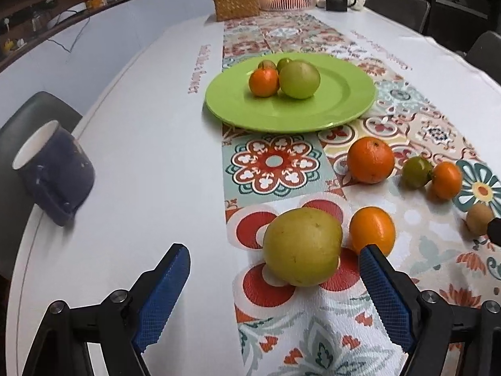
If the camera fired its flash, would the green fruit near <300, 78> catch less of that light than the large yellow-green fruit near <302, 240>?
yes

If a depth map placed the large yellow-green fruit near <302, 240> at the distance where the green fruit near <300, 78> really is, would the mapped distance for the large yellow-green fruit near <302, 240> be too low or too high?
too high

